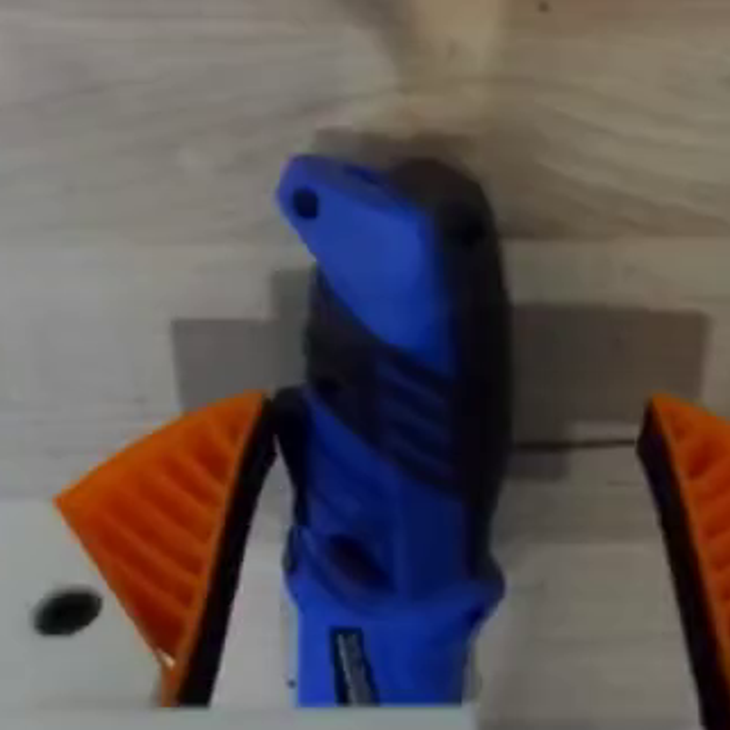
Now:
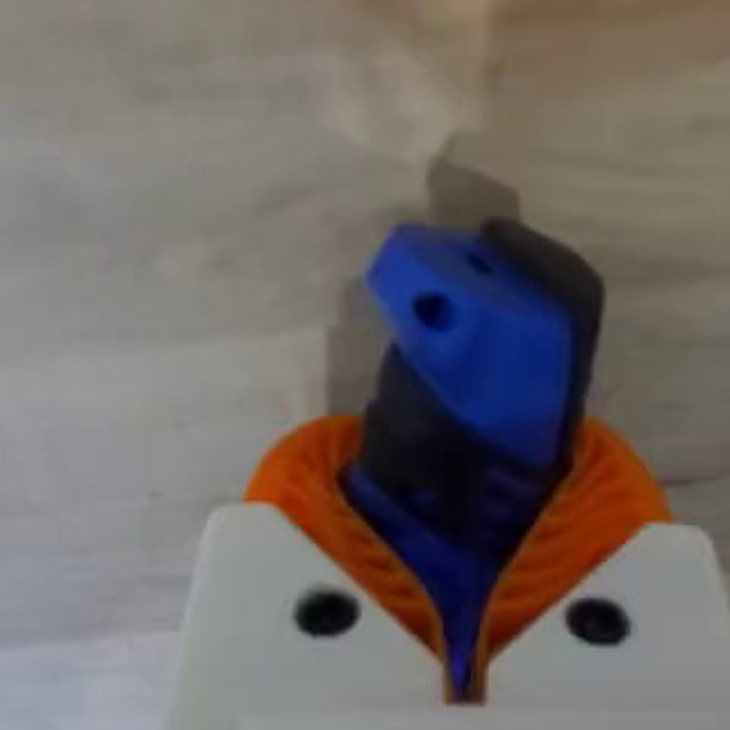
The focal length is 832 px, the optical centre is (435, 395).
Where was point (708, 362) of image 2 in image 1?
[716, 321]
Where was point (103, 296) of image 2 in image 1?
[115, 186]
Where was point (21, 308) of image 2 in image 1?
[28, 189]
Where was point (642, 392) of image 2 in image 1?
[648, 345]
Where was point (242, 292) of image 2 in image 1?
[260, 197]
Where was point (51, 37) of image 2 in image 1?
out of view
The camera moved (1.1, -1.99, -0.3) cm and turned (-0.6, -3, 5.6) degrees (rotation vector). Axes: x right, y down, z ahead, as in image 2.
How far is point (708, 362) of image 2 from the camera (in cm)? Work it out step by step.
In image 1: (716, 321)
Lens distortion: small
Corrected for the turn = (716, 321) rotated by (0.6, 3, -5.6) degrees = (756, 281)
Disparity in y = 281 − 362 = -81 px
Pixels from centre = 281 − 395 = -114 px
Depth = (focal length × move down − pixels from centre × move ahead) / disparity = (832 × (-1.99) − (-114) × (-0.3)) / (-81) = (-1655.68 − 34.2) / (-81) = -1689.88 / (-81) = 20.9 cm
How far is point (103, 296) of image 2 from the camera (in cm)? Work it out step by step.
In image 1: (115, 186)
Lens distortion: small
Corrected for the turn = (115, 186) rotated by (0.6, 3, -5.6) degrees = (144, 210)
Disparity in y = 210 − 296 = -86 px
Pixels from centre = 210 − 395 = -185 px
Depth = (focal length × move down − pixels from centre × move ahead) / disparity = (832 × (-1.99) − (-185) × (-0.3)) / (-86) = (-1655.68 − 55.5) / (-86) = -1711.18 / (-86) = 19.9 cm
